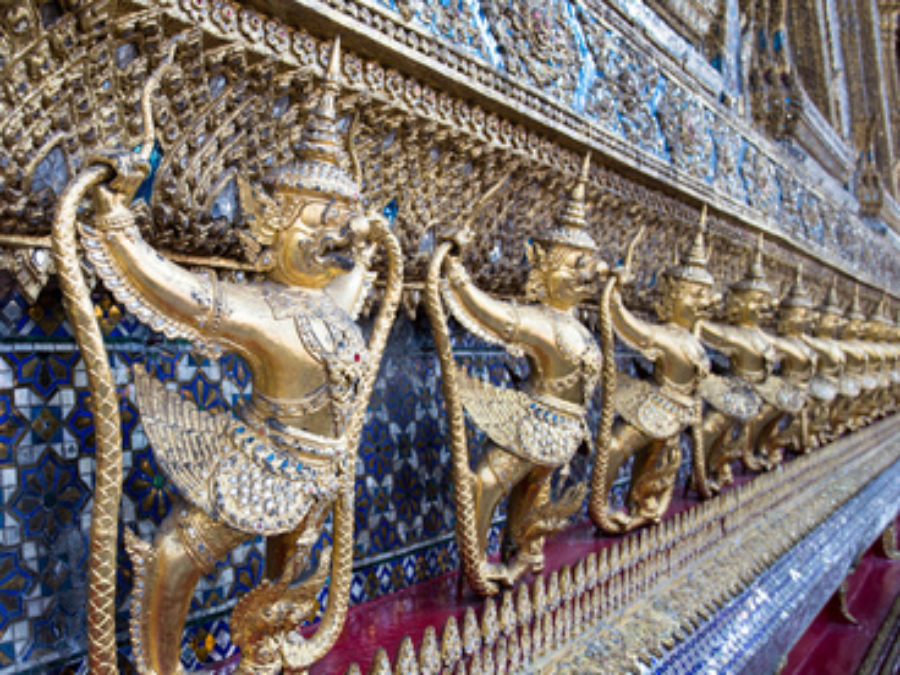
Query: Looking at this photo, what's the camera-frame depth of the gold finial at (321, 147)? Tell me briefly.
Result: Somewhere near 36.9 inches.
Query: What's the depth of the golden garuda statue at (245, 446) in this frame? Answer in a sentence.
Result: The camera is 35.1 inches from the golden garuda statue at (245, 446).
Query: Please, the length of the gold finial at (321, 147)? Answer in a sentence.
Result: I'd say 5.8 inches.
